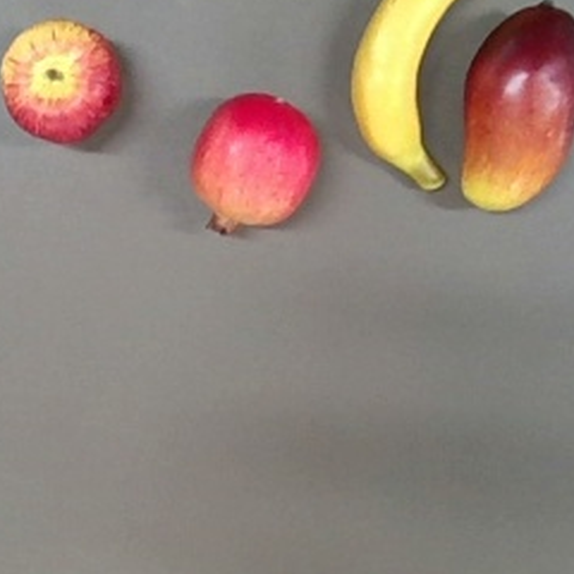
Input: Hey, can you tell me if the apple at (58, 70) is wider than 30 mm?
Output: yep
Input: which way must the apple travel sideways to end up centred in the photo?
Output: right
